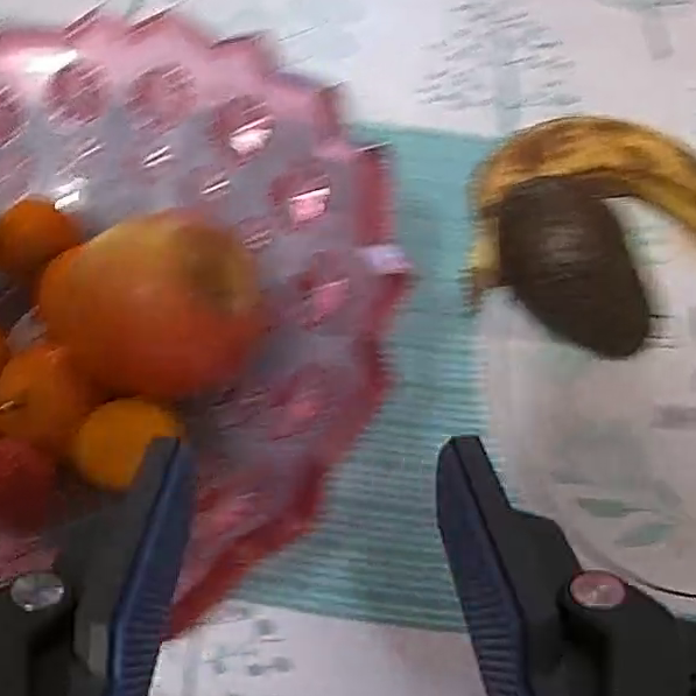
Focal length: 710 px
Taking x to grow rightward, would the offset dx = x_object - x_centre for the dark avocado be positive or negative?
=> positive
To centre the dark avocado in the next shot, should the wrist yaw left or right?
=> right
